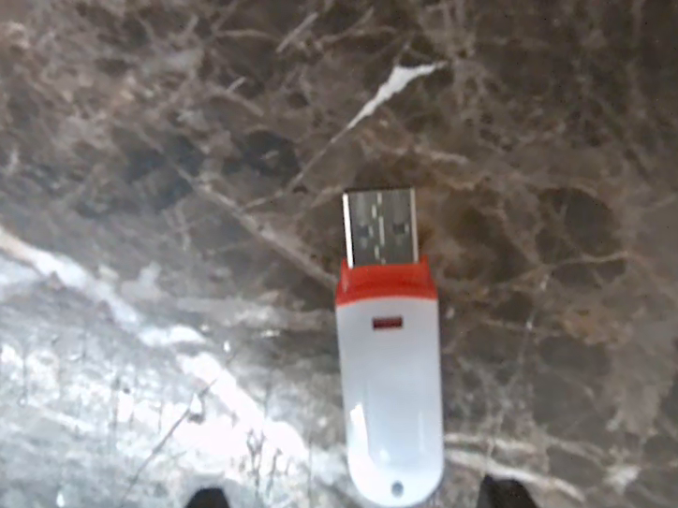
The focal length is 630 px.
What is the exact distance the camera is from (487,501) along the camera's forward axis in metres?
0.095

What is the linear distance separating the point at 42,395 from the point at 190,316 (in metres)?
0.033

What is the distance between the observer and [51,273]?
0.385 feet

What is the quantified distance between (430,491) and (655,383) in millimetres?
46

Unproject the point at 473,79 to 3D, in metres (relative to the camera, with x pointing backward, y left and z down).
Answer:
(-0.103, -0.023, -0.028)

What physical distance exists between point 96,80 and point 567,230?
3.36 inches

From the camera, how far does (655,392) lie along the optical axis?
4.74 inches

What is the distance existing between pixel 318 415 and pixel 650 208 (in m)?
0.070

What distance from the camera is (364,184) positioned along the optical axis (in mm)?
110

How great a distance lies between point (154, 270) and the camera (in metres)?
0.116

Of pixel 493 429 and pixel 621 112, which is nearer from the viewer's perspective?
pixel 621 112

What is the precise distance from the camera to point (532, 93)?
0.338ft

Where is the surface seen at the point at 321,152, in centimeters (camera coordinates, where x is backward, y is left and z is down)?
(-10.8, 0.3, -1.7)

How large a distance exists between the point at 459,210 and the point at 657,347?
0.045 m

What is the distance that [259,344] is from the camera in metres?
0.121

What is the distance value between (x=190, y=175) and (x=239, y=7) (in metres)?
0.029

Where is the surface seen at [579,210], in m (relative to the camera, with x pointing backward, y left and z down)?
(-0.109, -0.042, -0.008)

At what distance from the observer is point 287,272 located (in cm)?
11.6

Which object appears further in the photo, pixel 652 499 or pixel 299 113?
pixel 652 499

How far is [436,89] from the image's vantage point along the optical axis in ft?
0.339

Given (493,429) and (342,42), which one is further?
(493,429)
